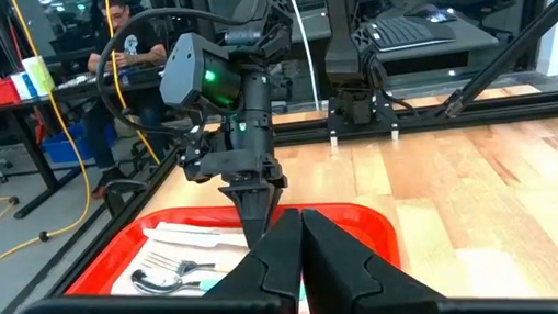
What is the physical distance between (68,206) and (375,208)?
242.4 centimetres

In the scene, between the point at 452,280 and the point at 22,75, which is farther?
the point at 22,75

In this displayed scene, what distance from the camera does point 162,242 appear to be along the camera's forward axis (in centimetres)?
43.5

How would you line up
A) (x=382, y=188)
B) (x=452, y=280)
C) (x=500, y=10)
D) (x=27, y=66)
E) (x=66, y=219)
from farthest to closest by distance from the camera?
(x=500, y=10) → (x=66, y=219) → (x=27, y=66) → (x=382, y=188) → (x=452, y=280)

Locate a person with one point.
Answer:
(126, 43)

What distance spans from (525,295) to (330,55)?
0.411 m

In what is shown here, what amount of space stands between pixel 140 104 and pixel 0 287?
119.4 centimetres

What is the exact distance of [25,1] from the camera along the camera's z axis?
125.18 inches

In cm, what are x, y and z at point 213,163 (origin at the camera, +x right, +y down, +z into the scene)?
(-7.0, 0.7, 37.3)

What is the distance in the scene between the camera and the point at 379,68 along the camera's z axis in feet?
2.001

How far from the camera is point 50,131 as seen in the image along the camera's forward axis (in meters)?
2.944

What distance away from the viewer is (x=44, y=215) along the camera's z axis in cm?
225.6

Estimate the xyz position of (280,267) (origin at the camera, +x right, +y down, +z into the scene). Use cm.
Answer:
(0.0, 2.1, 6.8)

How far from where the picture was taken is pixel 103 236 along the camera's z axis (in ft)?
1.536

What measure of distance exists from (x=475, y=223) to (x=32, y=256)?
2.193 metres

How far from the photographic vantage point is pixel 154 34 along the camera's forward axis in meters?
2.465

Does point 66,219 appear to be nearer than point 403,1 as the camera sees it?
Yes

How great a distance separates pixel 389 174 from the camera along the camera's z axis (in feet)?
1.714
